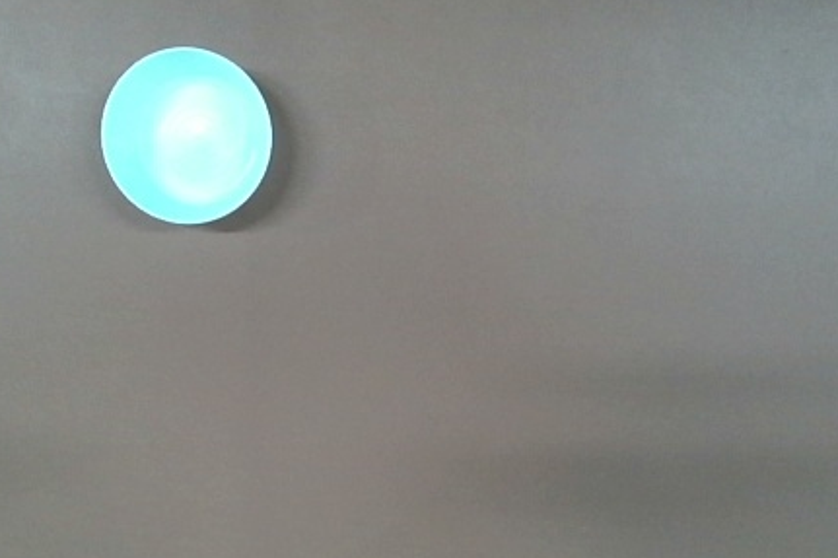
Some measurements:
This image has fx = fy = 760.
Edge to edge, the light blue bowl spans 12 cm.
